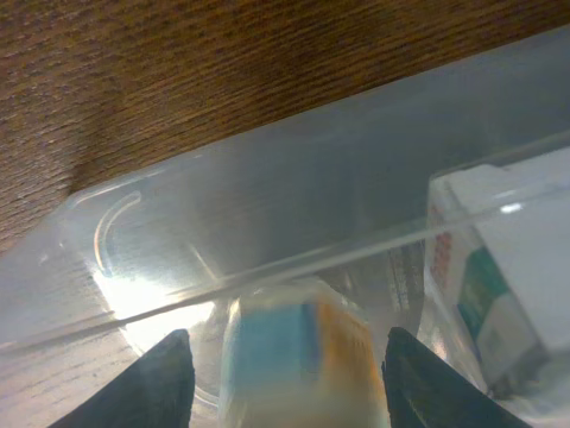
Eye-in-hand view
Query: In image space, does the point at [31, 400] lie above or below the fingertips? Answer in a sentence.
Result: The point at [31, 400] appears below the fingertips in the shot.
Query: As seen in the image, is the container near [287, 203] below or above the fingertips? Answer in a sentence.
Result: The container near [287, 203] appears above the fingertips in the image.
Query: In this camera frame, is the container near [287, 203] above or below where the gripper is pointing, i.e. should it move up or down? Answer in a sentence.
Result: Shift up.
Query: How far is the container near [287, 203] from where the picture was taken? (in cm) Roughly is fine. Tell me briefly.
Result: Estimated at 11 centimetres.
